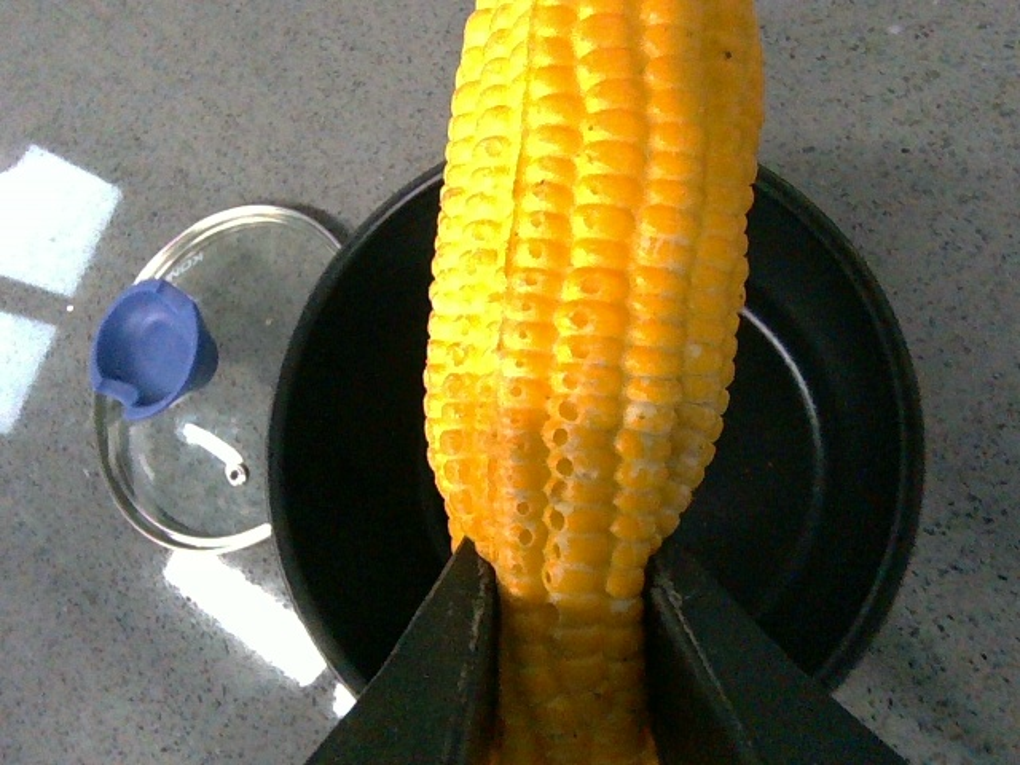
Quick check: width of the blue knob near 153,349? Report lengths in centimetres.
roughly 5.0 centimetres

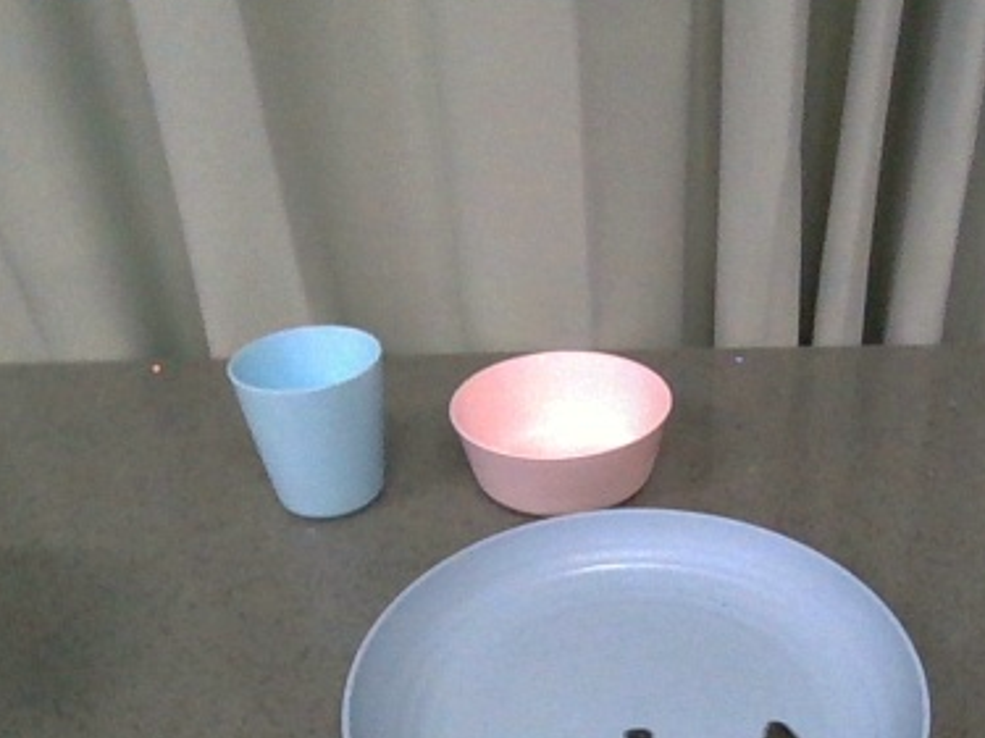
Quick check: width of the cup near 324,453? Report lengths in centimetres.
roughly 6.5 centimetres

